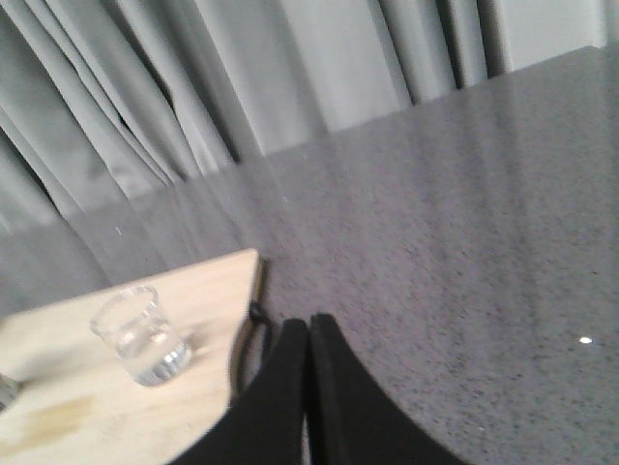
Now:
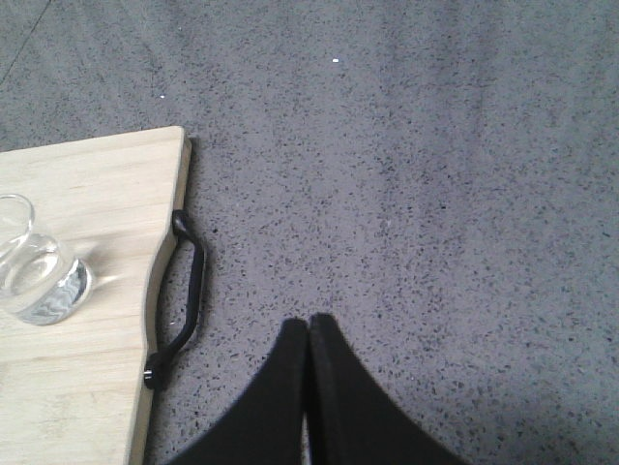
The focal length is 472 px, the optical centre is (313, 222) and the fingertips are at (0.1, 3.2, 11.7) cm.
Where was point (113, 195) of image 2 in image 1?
[207, 297]
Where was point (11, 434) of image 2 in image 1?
[128, 458]
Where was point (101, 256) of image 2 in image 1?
[197, 336]
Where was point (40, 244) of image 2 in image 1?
[157, 325]
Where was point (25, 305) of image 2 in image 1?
[143, 369]
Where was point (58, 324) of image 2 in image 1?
[165, 384]
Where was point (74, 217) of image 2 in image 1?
[180, 314]
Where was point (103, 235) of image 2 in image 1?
[200, 323]
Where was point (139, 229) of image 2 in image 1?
[225, 316]
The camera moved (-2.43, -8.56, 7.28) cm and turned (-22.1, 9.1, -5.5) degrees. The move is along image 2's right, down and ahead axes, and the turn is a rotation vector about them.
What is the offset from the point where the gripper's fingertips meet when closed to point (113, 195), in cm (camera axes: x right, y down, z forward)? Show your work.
Match in image 1: (207, 297)
Lens distortion: small
Without the rotation = (207, 297) rotated by (22.1, -9.1, 5.5) degrees = (123, 96)
Disparity in y = 96 - 195 = -99 px
Pixels from centre = 96 - 222 = -126 px
Depth = (focal length * move down - pixels from centre * move ahead) / disparity = (472 * (-8.56) - (-126) * 7.28) / (-99) = (-4040.32 - (-917.28)) / (-99) = -3123.04 / (-99) = 31.5 cm
Right of the camera = (x - centre x) * depth / focal length = (113 - 313) * 31.5 / 472 = -13.3 cm
Down from the camera = (y - centre y) * depth / focal length = (195 - 222) * 31.5 / 472 = -1.8 cm
From the fingertips = (right, down, depth) - fingertips = (-13.3, -1.8, 31.5) - (0.1, 3.2, 11.7) = (-13.4, -5.0, 19.8) cm
Between the fingers? no
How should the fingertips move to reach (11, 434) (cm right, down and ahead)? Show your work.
Match in image 1: (128, 458)
Lens distortion: small
Without the rotation = (128, 458) rotated by (22.1, -9.1, 5.5) degrees = (46, 247)
Disparity in y = 247 - 434 = -187 px
Pixels from centre = 247 - 222 = 25 px
Depth = (focal length * move down - pixels from centre * move ahead) / disparity = (472 * (-8.56) - 25 * 7.28) / (-187) = (-4040.32 - 182) / (-187) = -4222.32 / (-187) = 22.6 cm
Right of the camera ~ -14.3 cm
Down from the camera ~ 10.1 cm
From the fingertips = (right, down, depth) - fingertips = (-14.3, 10.1, 22.6) - (0.1, 3.2, 11.7) = (-14.4, 6.9, 10.9) cm
Between the fingers? no
